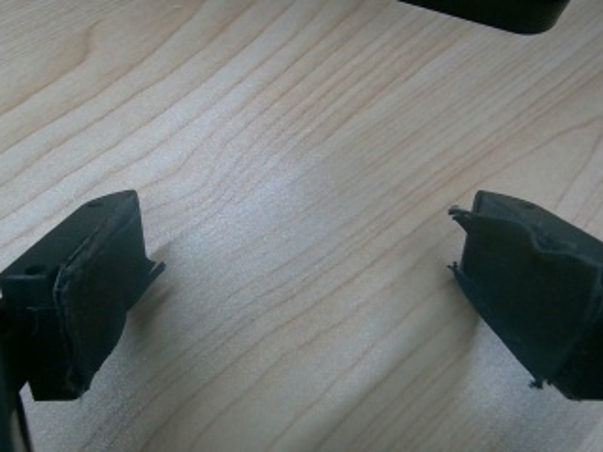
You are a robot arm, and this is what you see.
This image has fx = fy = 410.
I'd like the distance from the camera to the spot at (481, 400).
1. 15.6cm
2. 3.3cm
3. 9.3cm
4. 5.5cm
3
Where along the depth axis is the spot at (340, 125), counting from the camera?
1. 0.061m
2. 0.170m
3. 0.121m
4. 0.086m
3
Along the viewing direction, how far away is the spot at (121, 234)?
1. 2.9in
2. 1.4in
1
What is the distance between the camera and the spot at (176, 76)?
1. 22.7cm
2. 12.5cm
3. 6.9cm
2
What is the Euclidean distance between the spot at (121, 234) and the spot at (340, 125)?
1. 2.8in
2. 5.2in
1
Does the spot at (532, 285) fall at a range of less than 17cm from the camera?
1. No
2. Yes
2
